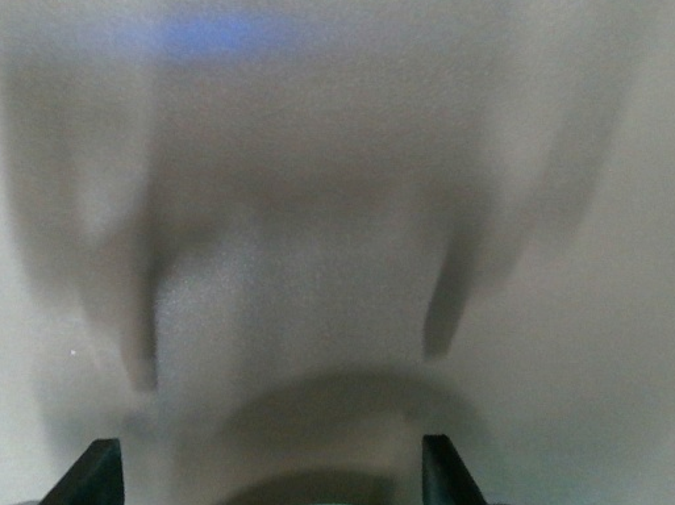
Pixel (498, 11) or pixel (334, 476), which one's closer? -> Pixel (498, 11).
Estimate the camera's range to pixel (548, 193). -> 5.7 in.
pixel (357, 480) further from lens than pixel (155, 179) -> Yes.
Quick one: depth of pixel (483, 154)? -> 5.4 in.
